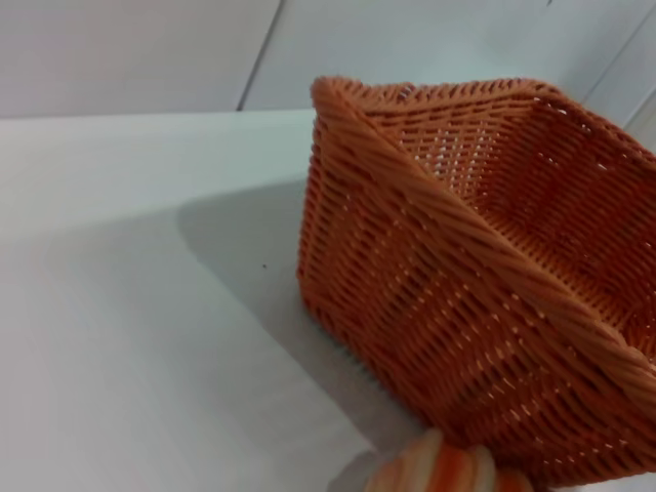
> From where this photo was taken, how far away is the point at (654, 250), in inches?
16.5 inches
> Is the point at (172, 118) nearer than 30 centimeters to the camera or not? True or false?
False
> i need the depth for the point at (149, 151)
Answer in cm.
34.6 centimeters
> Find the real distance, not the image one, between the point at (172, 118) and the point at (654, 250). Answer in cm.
32.3 centimeters
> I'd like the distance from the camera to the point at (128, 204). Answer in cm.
30.5 centimeters
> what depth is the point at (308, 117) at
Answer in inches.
18.6 inches
